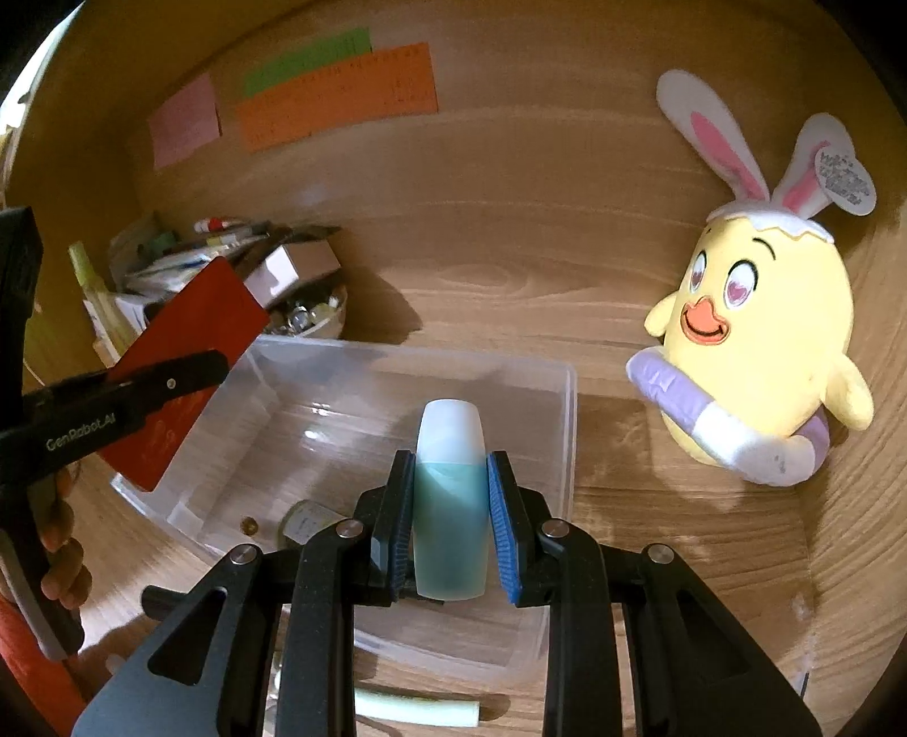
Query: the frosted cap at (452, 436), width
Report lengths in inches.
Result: 0.9
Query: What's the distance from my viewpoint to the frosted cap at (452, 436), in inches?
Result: 4.7
